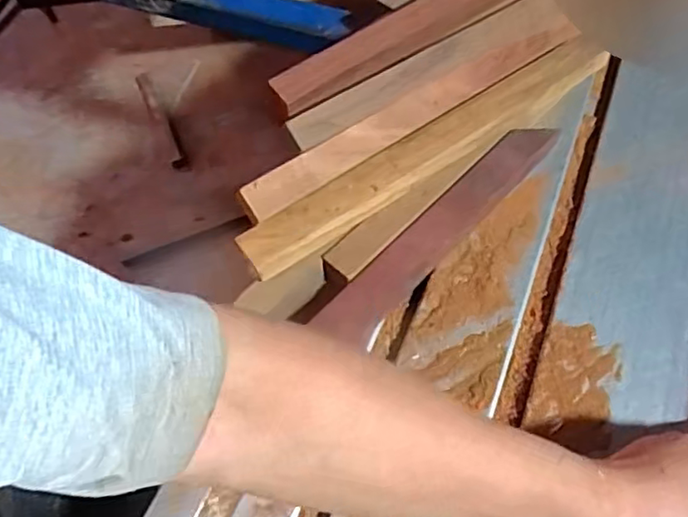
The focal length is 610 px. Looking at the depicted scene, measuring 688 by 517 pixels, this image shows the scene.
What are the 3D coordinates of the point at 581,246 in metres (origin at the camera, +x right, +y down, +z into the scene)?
(0.218, -0.011, 0.535)

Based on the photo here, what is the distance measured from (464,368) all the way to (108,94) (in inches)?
66.24

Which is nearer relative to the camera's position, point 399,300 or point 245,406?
point 245,406

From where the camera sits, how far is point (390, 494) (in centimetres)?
31.8

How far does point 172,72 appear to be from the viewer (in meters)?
1.811

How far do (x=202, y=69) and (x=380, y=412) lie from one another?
1.841 metres

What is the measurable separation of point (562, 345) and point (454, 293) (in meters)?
0.099

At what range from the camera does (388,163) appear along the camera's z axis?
20.75 inches

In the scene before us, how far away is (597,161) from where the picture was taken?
0.575m

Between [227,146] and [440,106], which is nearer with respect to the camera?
[440,106]

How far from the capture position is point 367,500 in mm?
325

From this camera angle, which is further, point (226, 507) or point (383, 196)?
point (383, 196)

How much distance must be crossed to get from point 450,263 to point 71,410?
0.355 meters

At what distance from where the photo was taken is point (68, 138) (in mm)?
1775

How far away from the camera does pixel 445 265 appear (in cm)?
53.5

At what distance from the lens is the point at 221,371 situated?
290 mm

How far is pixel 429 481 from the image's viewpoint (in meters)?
0.314

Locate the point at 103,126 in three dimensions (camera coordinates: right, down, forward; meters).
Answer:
(-0.668, -0.378, 1.793)

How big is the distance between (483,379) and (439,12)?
347 mm

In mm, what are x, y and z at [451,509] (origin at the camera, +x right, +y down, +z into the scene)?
(59, 133, 333)

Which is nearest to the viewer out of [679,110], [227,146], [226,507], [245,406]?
[245,406]

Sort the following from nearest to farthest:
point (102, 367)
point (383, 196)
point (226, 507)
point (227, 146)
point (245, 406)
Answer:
point (102, 367)
point (245, 406)
point (226, 507)
point (383, 196)
point (227, 146)

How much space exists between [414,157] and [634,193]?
217mm
